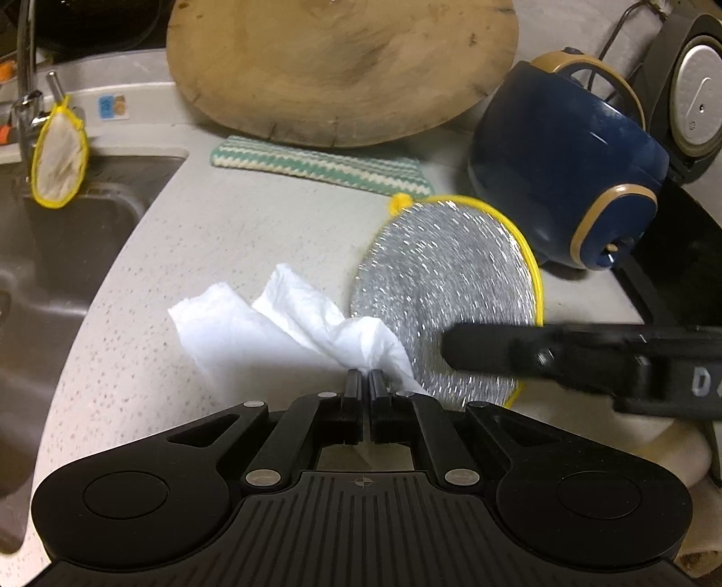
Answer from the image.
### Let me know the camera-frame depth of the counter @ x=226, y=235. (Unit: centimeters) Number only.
23.5

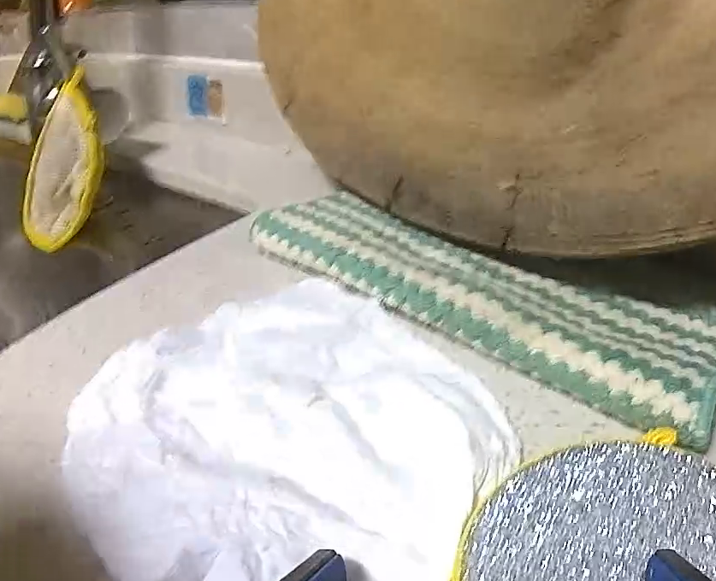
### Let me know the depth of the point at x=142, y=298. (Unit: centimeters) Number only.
28.9

